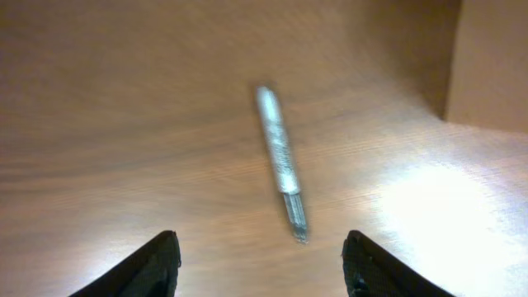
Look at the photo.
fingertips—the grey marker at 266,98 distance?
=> 0.137 metres.
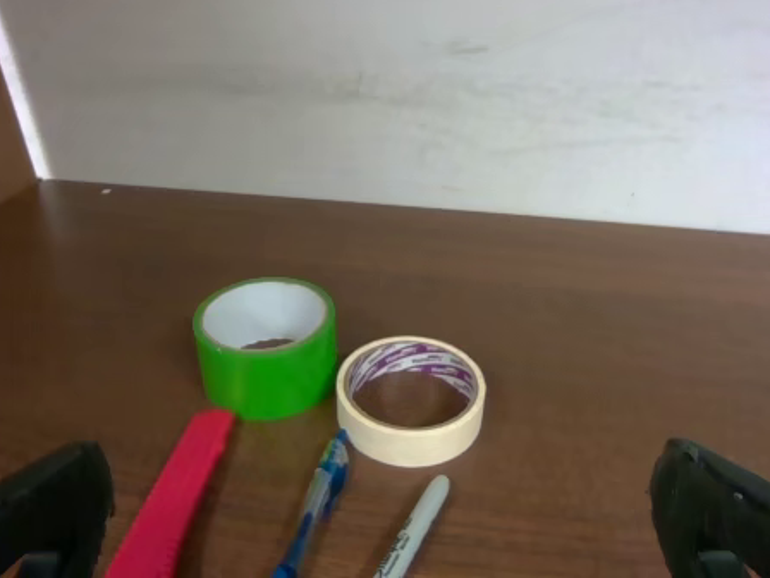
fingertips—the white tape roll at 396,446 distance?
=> 0.219 metres.
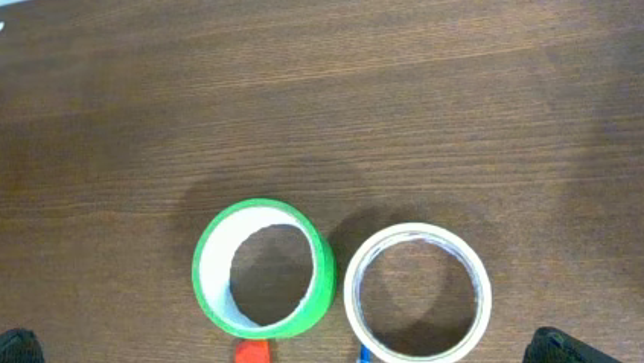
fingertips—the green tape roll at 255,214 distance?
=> 0.255 metres.
